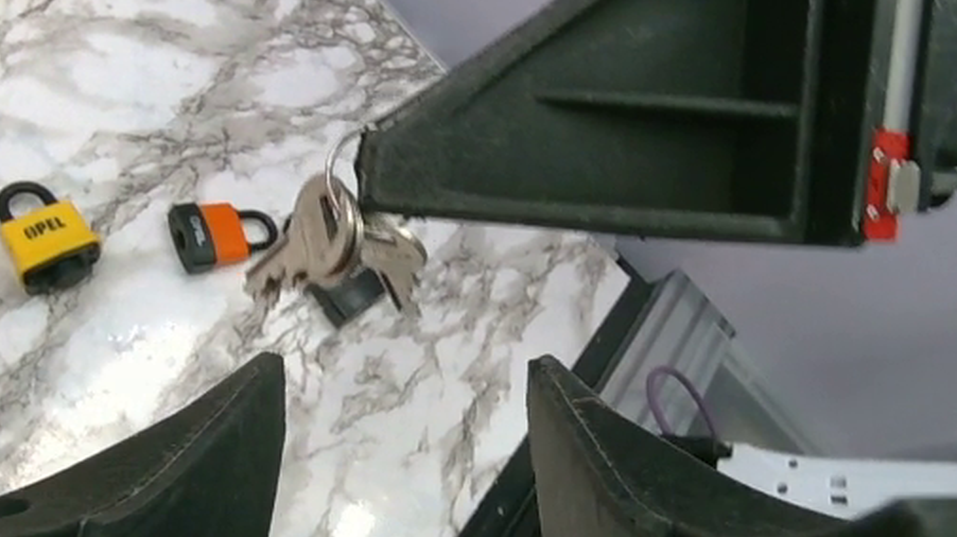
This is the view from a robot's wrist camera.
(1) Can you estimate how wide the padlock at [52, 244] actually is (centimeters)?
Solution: 4.2 centimeters
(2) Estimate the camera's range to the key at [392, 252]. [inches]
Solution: 5.5 inches
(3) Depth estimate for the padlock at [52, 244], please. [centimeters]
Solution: 42.9 centimeters
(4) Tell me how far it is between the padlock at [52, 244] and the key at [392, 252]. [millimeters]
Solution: 362 millimeters
